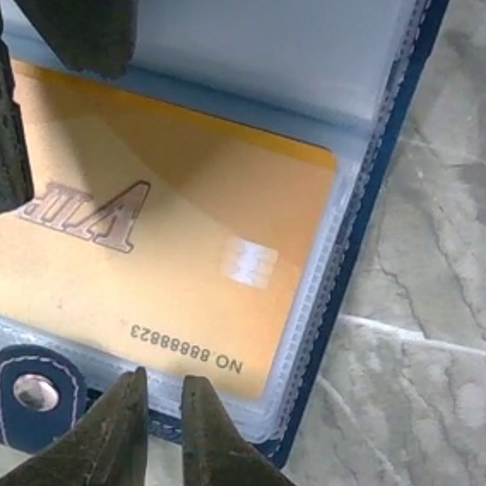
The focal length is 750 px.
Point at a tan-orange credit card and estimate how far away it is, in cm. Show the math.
Position in the image: (148, 259)
Endpoints: (77, 340), (154, 99)
Size in pixels = √((154 − 77)² + (340 − 99)²) = 253 px
True size ≈ 5.4 cm
Depth = focal length × true size / size in pixels = 750 × 5.4 / 253 = 16.0 cm
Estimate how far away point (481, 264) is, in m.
0.161
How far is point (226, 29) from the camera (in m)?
0.148
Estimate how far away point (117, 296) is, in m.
0.159
